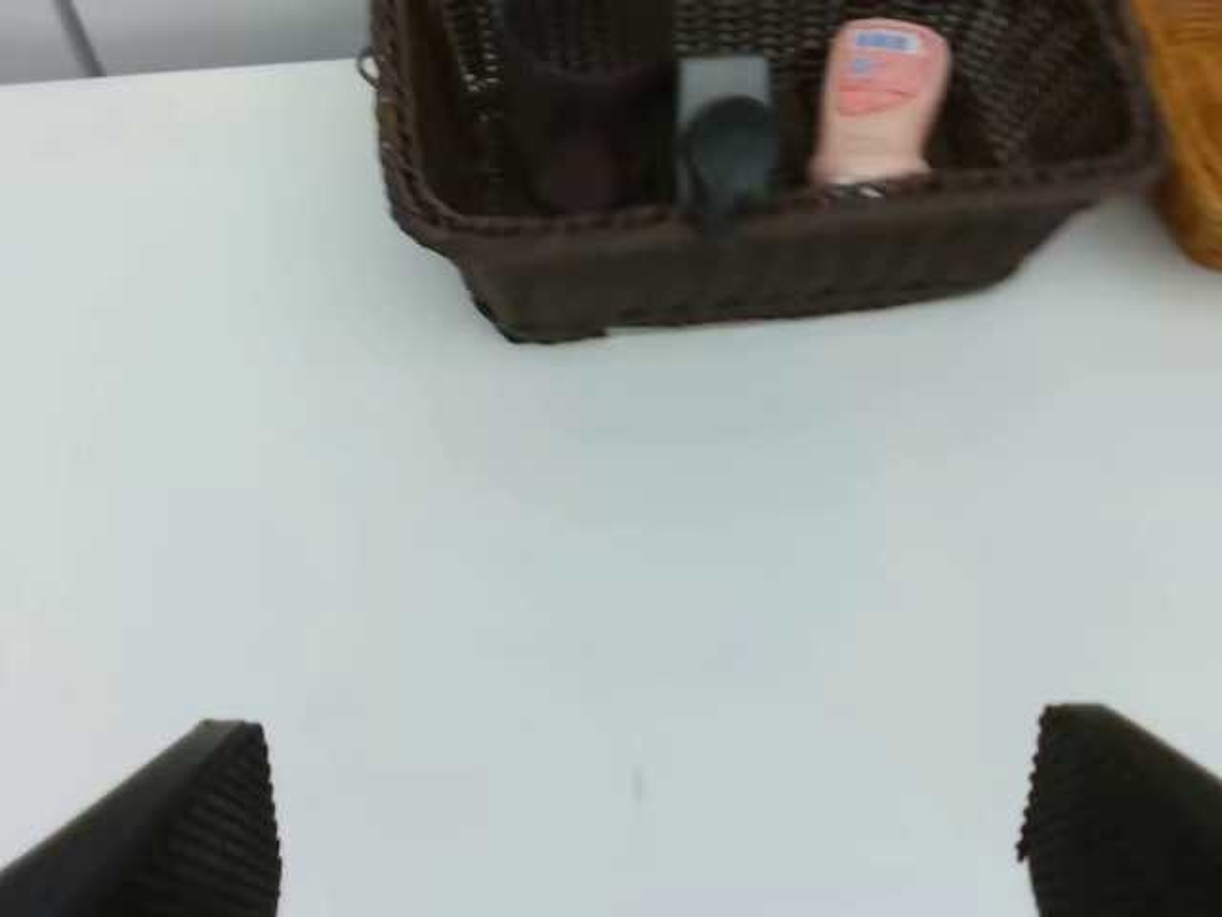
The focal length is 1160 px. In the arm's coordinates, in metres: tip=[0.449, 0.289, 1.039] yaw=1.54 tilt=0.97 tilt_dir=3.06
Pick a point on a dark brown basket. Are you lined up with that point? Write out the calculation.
Dark brown basket: at (1051, 125)
Spot straight below the gripper: below the image
Offset right in the image ≈ 0.192 m
Offset up in the image ≈ 0.335 m
Image right, in the arm's axes = (cos(yaw), sin(yaw)) = (cos(1.54), sin(1.54)) = (0.031, 1.000)
Image up, in the arm's axes = (-sin(yaw), cos(yaw)) = (-1.000, 0.031)
Move = offset right * image right + offset up * image up = 0.192 * (0.031, 1.000) + 0.335 * (-1.000, 0.031) = (-0.329, 0.202) m
Target = tip + move = (0.449, 0.289) + (-0.329, 0.202) = (0.120, 0.491) m
Length of the move = sqrt((-0.329)^2 + 0.202^2) = 0.386 m
Lined up (within 0.02 m)? 0.386 >= 0.02, so no
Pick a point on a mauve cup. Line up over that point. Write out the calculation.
Mauve cup: at (604, 109)
Spot straight below the gripper: below the image
Offset right in the image ≈ 0.006 m
Offset up in the image ≈ 0.313 m
Image right, in the arm's axes = (cos(yaw), sin(yaw)) = (cos(1.54), sin(1.54)) = (0.031, 1.000)
Image up, in the arm's axes = (-sin(yaw), cos(yaw)) = (-1.000, 0.031)
Move = offset right * image right + offset up * image up = 0.006 * (0.031, 1.000) + 0.313 * (-1.000, 0.031) = (-0.313, 0.016) m
Target = tip + move = (0.449, 0.289) + (-0.313, 0.016) = (0.136, 0.305) m
Length of the move = sqrt((-0.313)^2 + 0.016^2) = 0.313 m
Lined up already (within 0.02 m)? 0.313 >= 0.02, so no
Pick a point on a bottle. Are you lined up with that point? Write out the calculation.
Bottle: at (888, 65)
Spot straight below the gripper: below the image
Offset right in the image ≈ 0.128 m
Offset up in the image ≈ 0.366 m
Image right, in the arm's axes = (cos(yaw), sin(yaw)) = (cos(1.54), sin(1.54)) = (0.031, 1.000)
Image up, in the arm's axes = (-sin(yaw), cos(yaw)) = (-1.000, 0.031)
Move = offset right * image right + offset up * image up = 0.128 * (0.031, 1.000) + 0.366 * (-1.000, 0.031) = (-0.362, 0.139) m
Target = tip + move = (0.449, 0.289) + (-0.362, 0.139) = (0.087, 0.428) m
Length of the move = sqrt((-0.362)^2 + 0.139^2) = 0.388 m
Lined up (within 0.02 m)? 0.388 >= 0.02, so no
